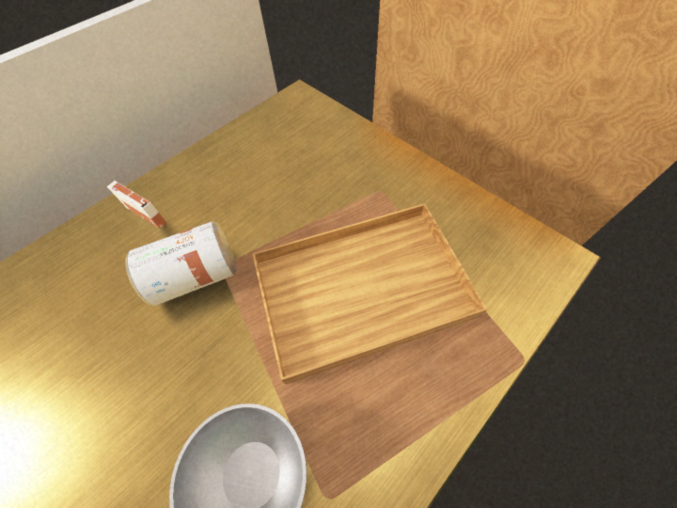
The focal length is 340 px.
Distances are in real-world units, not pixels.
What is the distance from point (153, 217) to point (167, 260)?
Approximately 5in
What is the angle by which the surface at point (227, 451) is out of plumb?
Approximately 59°
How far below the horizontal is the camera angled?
Approximately 59°
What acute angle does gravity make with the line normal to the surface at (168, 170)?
Approximately 0°
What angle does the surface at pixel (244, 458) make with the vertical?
Approximately 90°
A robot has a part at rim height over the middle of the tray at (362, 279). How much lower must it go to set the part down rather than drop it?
Approximately 1in
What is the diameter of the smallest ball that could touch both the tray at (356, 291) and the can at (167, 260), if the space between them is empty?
Approximately 1in
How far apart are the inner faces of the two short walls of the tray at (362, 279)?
Approximately 10in
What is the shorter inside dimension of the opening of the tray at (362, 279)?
Approximately 6in
